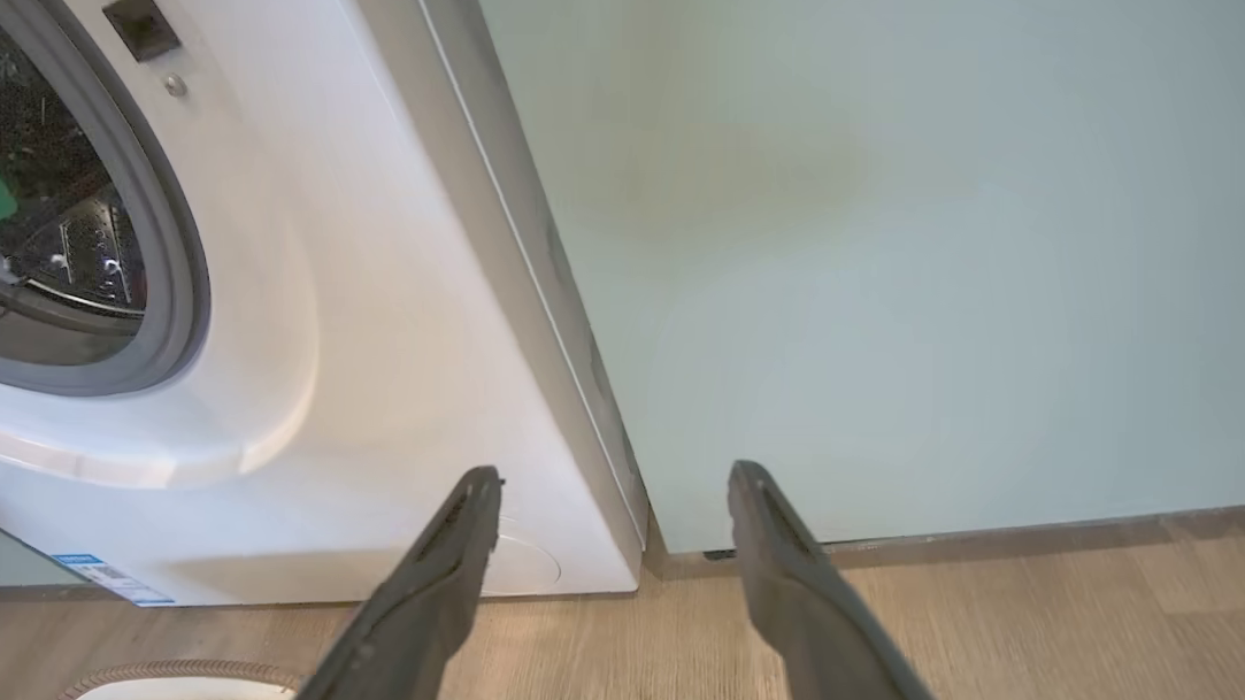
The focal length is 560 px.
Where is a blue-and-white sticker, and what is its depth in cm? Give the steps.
Pixel: (110, 576)
Edge pixels: (63, 554), (166, 606)
Apparent size = sqrt((166 - 63)^2 + (606 - 554)^2) = 115 px
Real size: about 12.1 cm
Distance from the camera = focal length * real size / apparent size = 560 * 12.1 / 115 = 58.9 cm
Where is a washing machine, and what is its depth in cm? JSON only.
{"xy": [358, 321], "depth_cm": 28.3}
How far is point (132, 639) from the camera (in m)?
0.646
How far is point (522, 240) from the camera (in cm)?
26.0
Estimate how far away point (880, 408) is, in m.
0.313
